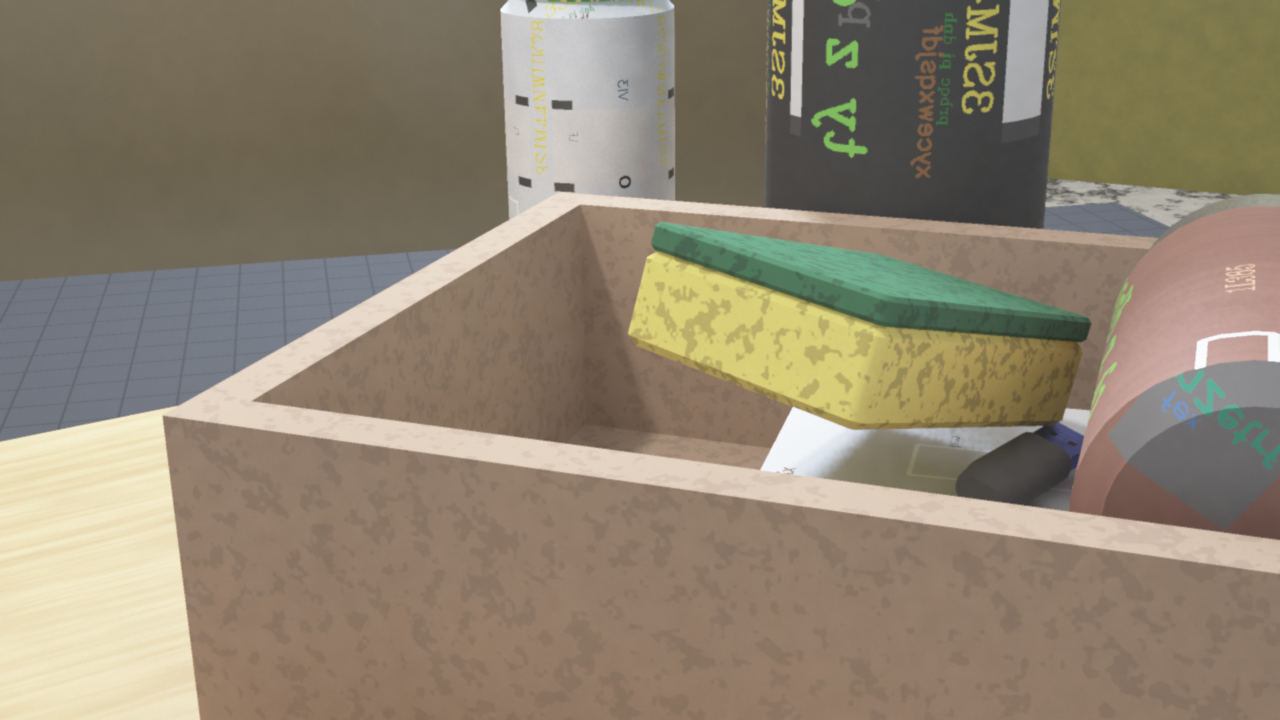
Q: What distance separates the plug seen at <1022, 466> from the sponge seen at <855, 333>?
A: approximately 7.5 cm
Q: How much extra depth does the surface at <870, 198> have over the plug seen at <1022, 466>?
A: approximately 10.6 cm
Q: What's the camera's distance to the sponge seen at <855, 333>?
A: approximately 29.6 cm
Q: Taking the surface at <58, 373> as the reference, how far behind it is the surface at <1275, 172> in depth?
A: approximately 294.1 cm
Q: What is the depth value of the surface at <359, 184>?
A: approximately 82.1 cm
